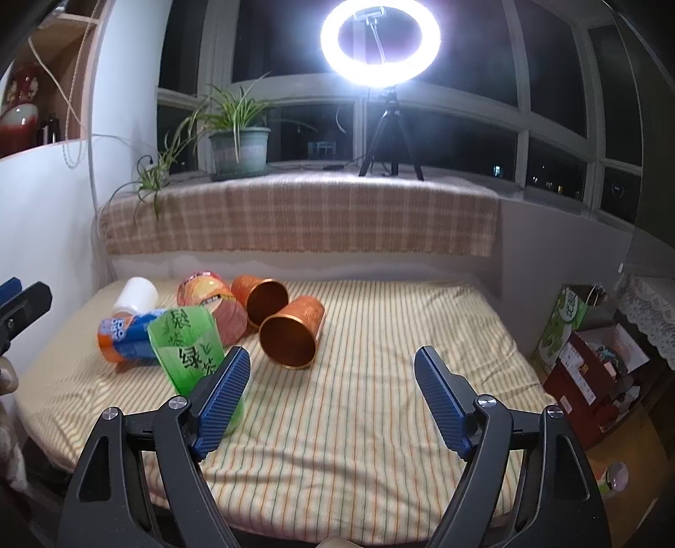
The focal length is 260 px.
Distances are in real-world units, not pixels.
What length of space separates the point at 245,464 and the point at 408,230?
436mm

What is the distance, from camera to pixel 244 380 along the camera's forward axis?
108 millimetres

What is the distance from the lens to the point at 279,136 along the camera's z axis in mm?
1095

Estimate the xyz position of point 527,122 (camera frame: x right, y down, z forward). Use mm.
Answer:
(1032, -839, 888)

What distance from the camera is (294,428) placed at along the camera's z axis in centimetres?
22.6

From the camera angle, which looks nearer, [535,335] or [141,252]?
[141,252]

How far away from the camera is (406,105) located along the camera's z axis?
3.149 ft

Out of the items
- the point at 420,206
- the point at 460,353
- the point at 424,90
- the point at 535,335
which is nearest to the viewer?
the point at 460,353

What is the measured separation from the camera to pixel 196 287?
31.6 cm

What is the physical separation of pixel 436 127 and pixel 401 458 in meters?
1.279

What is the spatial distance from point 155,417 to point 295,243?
0.433 meters

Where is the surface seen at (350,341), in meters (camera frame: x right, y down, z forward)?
(0.024, 0.083, 0.346)

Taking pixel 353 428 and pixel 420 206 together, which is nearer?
pixel 353 428

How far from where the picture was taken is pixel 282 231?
468mm

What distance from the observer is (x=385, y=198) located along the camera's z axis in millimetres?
435

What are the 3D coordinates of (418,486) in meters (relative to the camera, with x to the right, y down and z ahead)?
(0.073, 0.176, 0.161)

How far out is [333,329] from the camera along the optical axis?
0.371 metres

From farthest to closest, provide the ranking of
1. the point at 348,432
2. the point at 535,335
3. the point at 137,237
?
1. the point at 535,335
2. the point at 137,237
3. the point at 348,432

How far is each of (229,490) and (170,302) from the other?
378 mm

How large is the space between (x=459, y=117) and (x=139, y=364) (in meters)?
1.447

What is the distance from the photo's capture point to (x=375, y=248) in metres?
0.478

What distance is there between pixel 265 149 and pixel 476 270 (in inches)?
21.65

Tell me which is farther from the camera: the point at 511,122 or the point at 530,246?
the point at 511,122
